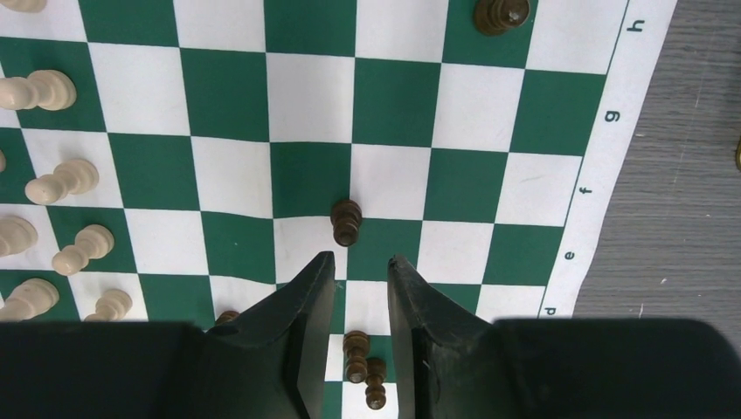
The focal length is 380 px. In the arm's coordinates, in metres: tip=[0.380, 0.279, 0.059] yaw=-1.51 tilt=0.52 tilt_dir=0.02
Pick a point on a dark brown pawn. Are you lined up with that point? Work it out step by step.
Dark brown pawn: pixel (346, 216)
Spot straight below the gripper: (358, 240)
Gap right in the image ≈ -0.006 m
Gap up in the image ≈ 0.007 m
Image right, in the arm's axes = (cos(yaw), sin(yaw)) = (cos(-1.51), sin(-1.51)) = (0.061, -0.998)
Image up, in the arm's axes = (-sin(yaw), cos(yaw)) = (0.998, 0.061)
Move = gap right × image right + gap up × image up = -0.006 × (0.061, -0.998) + 0.007 × (0.998, 0.061) = (0.007, 0.006) m
Goal = tip + move = (0.380, 0.279) + (0.007, 0.006) = (0.387, 0.285) m
Length of the move = √(0.007² + 0.006²) = 0.009 m
Lined up (within 0.02 m)? 0.009 < 0.02, so yes
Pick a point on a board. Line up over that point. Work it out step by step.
Board: pixel (260, 109)
Spot straight below the gripper: (358, 240)
Gap right in the image ≈ -0.043 m
Gap up in the image ≈ 0.055 m
Image right, in the arm's axes = (cos(yaw), sin(yaw)) = (cos(-1.51), sin(-1.51)) = (0.061, -0.998)
Image up, in the arm's axes = (-sin(yaw), cos(yaw)) = (0.998, 0.061)
Move = gap right × image right + gap up × image up = -0.043 × (0.061, -0.998) + 0.055 × (0.998, 0.061) = (0.052, 0.046) m
Goal = tip + move = (0.380, 0.279) + (0.052, 0.046) = (0.432, 0.325) m
Length of the move = √(0.052² + 0.046²) = 0.069 m
Lined up already (within 0.02 m)? 0.069 ≥ 0.02, so no
